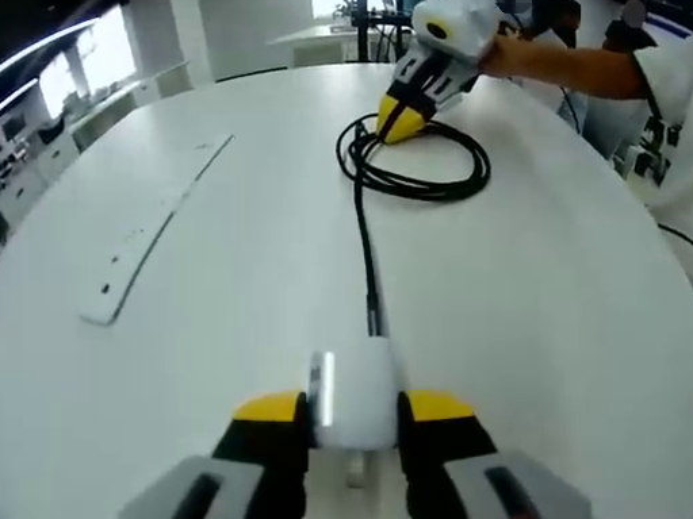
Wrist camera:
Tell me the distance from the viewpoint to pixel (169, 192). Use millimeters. 273mm
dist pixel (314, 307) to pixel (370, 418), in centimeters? 9.3cm
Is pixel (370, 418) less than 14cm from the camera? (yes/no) Yes
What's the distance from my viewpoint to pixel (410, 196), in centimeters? 22.5cm
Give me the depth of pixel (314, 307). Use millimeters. 171mm
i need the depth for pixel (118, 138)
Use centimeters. 48.9cm
